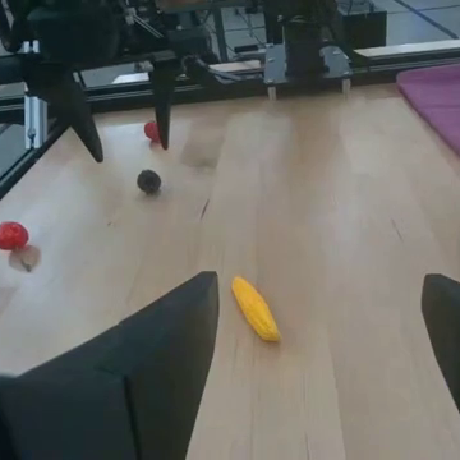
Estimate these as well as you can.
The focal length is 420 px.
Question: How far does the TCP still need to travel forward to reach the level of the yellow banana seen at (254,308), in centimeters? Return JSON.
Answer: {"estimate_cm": 13.9}

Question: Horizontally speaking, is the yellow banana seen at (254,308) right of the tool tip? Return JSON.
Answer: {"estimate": false}

